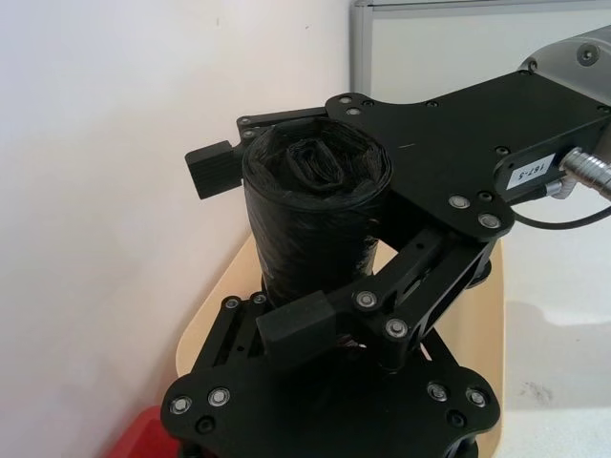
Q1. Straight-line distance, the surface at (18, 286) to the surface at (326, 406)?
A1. 17.5 cm.

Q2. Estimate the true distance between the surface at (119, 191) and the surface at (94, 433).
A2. 16.3 cm.

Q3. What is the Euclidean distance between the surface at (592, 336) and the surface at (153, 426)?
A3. 42.1 cm.

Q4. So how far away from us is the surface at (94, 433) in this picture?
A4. 24.9 cm.

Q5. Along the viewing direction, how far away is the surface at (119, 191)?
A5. 23.5 cm.

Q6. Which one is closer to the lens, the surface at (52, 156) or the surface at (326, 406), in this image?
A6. The surface at (326, 406).

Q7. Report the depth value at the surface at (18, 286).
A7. 18.7 cm.

